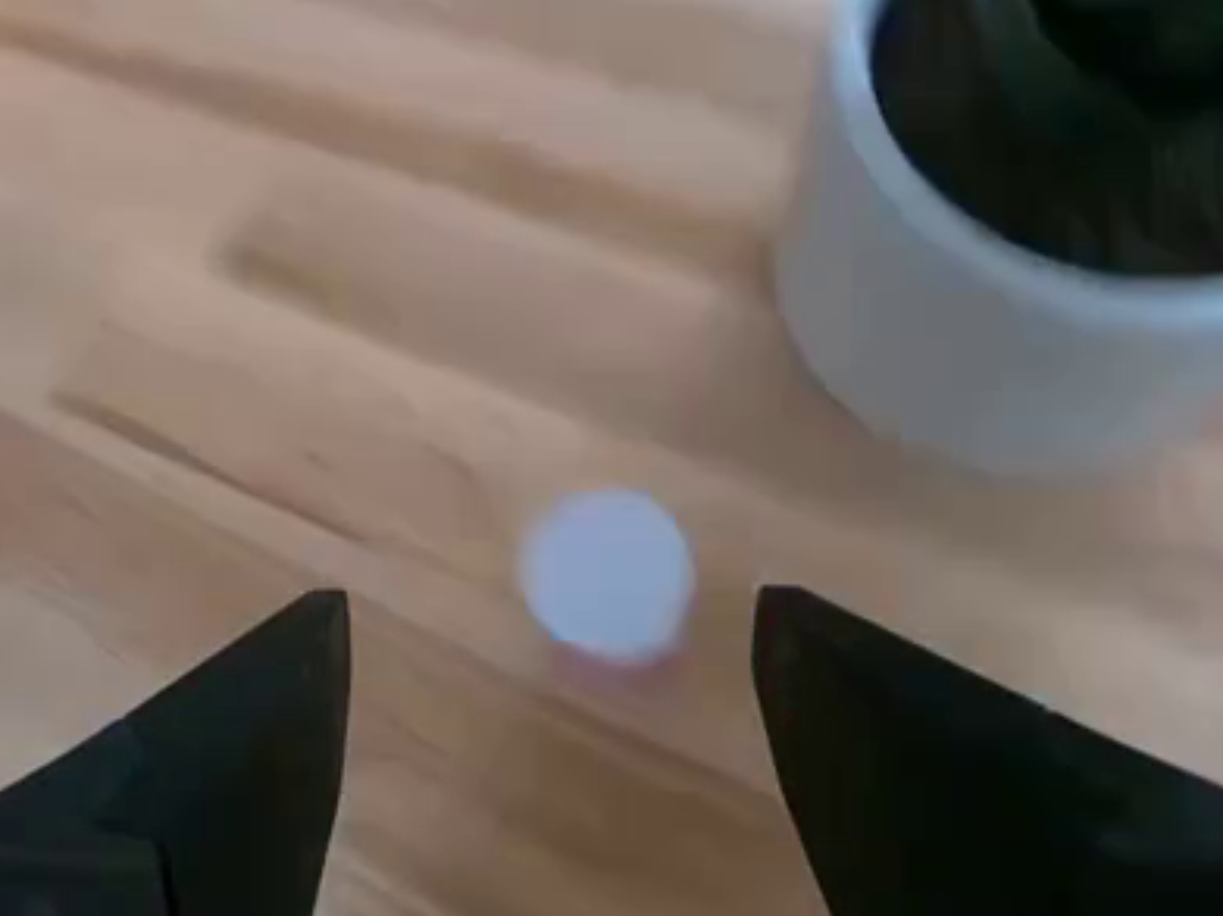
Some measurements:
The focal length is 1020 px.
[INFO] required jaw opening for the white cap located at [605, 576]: 4 centimeters
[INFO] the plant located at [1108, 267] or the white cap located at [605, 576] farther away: The white cap
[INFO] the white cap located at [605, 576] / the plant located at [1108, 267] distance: 11 centimeters
